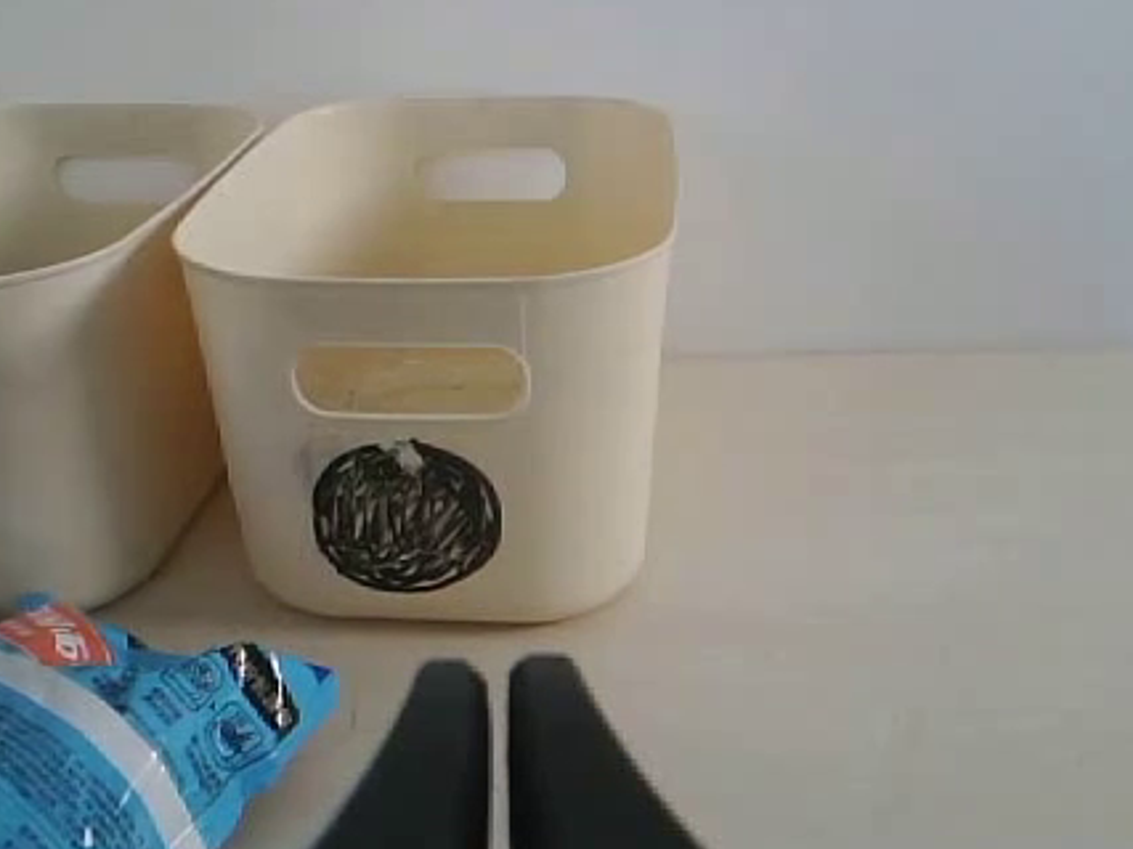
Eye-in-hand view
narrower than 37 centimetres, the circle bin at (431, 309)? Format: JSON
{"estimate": true}

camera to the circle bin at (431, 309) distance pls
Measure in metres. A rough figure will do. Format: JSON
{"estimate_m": 0.41}

